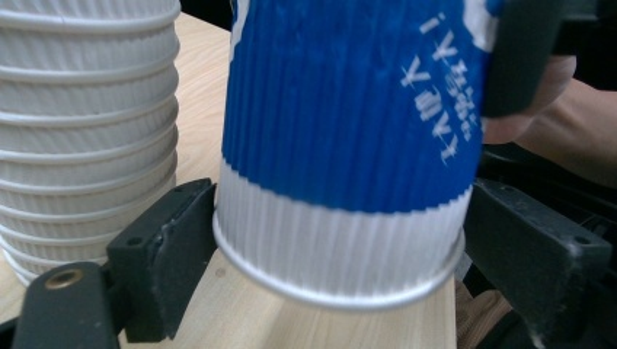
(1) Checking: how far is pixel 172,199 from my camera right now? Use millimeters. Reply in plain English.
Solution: From the viewpoint of this photo, pixel 172,199 is 82 millimeters away.
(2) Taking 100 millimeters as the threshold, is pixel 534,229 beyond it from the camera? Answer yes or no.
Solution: no
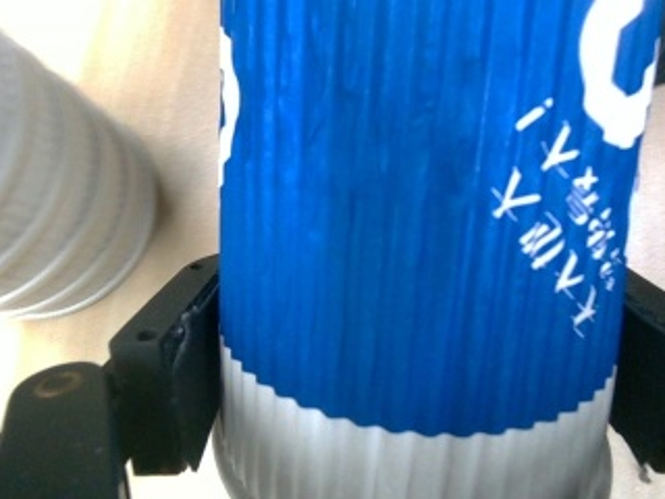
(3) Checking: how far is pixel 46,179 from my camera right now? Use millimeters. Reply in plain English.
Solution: From the viewpoint of this photo, pixel 46,179 is 114 millimeters away.
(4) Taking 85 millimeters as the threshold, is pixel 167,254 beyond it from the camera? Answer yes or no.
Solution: yes
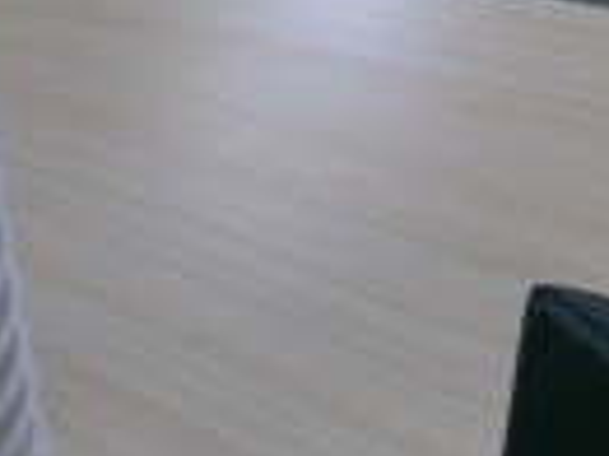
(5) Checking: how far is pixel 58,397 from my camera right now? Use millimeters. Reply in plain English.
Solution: From the viewpoint of this photo, pixel 58,397 is 299 millimeters away.
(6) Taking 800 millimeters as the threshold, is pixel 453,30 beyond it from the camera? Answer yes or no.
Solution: no
